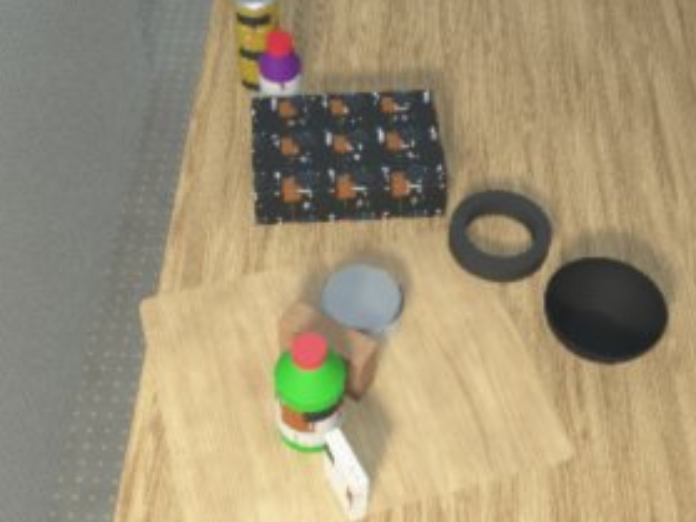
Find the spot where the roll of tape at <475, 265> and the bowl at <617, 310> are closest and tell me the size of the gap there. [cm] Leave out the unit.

4

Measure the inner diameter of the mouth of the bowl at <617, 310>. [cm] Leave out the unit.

12

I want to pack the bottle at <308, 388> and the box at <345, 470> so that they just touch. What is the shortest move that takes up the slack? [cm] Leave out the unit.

2

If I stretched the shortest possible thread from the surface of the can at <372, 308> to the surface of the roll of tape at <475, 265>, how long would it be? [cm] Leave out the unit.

8

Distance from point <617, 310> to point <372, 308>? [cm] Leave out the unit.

25

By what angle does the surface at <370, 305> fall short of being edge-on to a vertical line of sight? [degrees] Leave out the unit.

90

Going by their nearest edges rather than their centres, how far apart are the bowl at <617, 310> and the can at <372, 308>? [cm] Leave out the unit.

14

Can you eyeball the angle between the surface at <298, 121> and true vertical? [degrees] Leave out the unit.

90

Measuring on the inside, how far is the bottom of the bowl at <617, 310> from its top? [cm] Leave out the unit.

5

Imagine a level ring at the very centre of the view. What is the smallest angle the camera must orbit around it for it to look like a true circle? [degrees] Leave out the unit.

37

